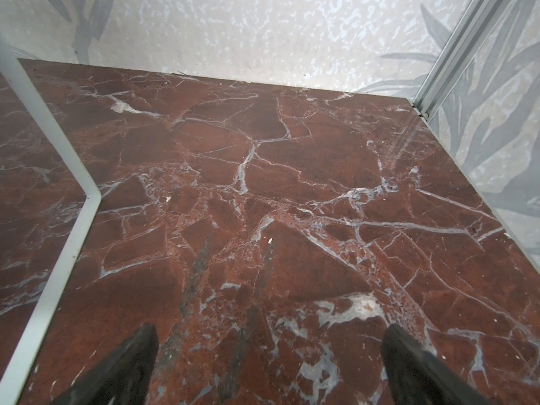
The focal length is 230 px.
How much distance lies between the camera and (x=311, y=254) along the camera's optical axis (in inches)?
7.67

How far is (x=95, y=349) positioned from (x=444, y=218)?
1.027 ft

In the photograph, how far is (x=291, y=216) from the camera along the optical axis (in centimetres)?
21.6

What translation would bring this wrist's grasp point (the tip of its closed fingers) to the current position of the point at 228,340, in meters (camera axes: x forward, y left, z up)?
(0.055, 0.025, -0.034)

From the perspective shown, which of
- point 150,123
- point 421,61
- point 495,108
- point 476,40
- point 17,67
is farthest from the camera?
point 421,61

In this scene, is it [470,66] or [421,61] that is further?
[421,61]

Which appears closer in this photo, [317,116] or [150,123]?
[150,123]

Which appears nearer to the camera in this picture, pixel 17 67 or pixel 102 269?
pixel 17 67

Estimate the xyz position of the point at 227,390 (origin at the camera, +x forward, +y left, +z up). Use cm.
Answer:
(13.3, 2.5, -10.4)

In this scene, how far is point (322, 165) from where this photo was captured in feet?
0.874

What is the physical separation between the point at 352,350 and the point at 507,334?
12.5cm

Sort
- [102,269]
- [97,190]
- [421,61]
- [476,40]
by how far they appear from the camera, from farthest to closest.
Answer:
[421,61] > [476,40] > [97,190] > [102,269]

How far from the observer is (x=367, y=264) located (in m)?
0.196

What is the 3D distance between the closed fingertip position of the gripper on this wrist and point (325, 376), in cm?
8.0

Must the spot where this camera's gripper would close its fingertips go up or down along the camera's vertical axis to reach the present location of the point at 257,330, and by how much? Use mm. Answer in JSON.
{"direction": "down", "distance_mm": 31}

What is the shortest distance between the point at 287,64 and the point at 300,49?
3.0 cm

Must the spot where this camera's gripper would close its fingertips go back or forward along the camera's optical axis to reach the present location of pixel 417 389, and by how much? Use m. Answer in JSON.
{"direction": "back", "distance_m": 0.021}

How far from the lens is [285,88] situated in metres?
0.373

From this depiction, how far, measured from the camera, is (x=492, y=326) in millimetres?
176

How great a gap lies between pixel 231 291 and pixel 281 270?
4.3cm

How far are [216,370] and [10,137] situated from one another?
30.6 cm

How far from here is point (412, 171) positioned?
28.0 cm

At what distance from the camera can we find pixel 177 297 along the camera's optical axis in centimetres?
16.1

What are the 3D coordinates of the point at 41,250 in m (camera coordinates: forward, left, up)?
(0.170, 0.174, -0.034)

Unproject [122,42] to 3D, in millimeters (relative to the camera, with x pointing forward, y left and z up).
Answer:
(361, 236, 240)

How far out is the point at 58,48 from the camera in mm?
364

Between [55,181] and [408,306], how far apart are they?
324 mm
